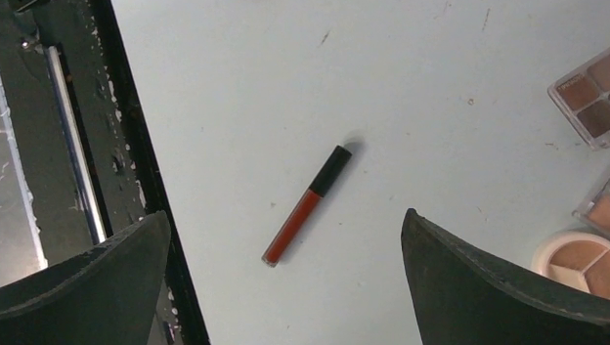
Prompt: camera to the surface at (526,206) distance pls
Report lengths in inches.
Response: 11.2 inches.

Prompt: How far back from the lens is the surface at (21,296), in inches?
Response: 3.0 inches.

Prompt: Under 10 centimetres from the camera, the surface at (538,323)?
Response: Yes.

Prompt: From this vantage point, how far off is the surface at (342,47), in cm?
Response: 31.8 centimetres.

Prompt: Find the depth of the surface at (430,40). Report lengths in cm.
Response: 30.2 centimetres.

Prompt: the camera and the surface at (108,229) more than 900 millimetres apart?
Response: No.

